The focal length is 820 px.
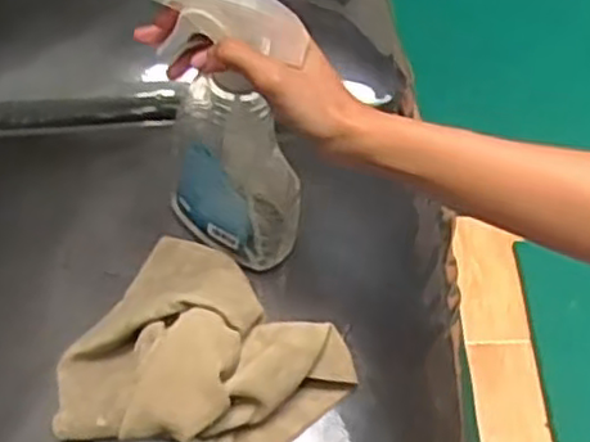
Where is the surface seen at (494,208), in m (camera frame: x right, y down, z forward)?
(0.108, -0.007, 0.442)

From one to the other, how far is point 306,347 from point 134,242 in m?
0.15

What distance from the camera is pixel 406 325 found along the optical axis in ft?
1.90

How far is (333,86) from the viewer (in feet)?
1.48

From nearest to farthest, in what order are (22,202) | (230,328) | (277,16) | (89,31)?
(277,16) < (230,328) < (22,202) < (89,31)

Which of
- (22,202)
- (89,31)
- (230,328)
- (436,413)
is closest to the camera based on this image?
(230,328)

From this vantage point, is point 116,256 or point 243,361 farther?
point 116,256

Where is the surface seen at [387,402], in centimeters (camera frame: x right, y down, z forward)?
(6.0, 11.8, 54.0)

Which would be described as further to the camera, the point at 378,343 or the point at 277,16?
the point at 378,343

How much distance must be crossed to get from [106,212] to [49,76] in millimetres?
191

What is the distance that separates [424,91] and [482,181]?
1.73 m

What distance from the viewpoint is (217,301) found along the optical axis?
520 mm

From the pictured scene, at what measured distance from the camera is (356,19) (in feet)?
2.79

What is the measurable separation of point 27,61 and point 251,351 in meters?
0.36

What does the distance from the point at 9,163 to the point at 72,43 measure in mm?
125

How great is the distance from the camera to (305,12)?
0.84m

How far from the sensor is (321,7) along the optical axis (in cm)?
84.6

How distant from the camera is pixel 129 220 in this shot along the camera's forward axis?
23.75 inches

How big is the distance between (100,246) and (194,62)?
0.20 meters

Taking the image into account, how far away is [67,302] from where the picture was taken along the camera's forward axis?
22.86 inches

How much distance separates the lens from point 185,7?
0.43 m

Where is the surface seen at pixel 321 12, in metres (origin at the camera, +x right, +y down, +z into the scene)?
(0.028, -0.218, 0.845)
